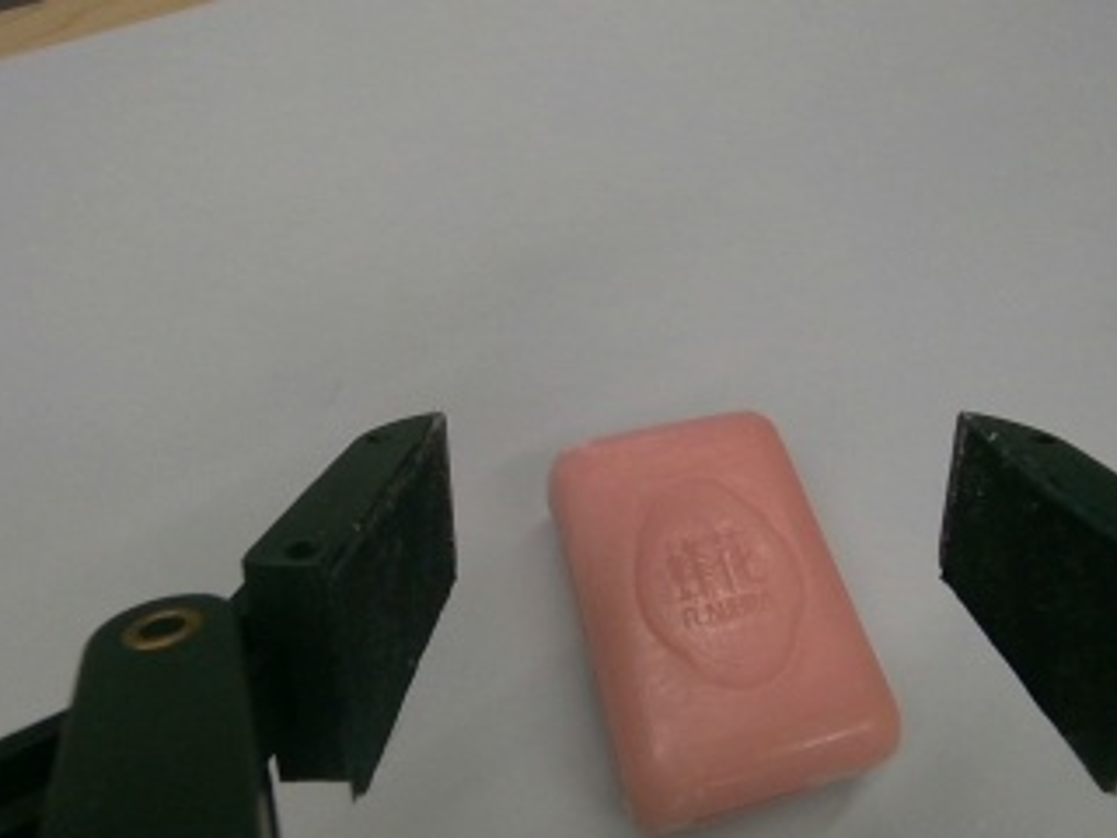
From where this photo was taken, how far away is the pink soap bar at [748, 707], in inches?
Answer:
5.3 inches
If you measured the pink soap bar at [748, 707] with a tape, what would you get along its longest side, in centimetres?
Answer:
7.4 centimetres
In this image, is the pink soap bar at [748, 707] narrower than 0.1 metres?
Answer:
yes
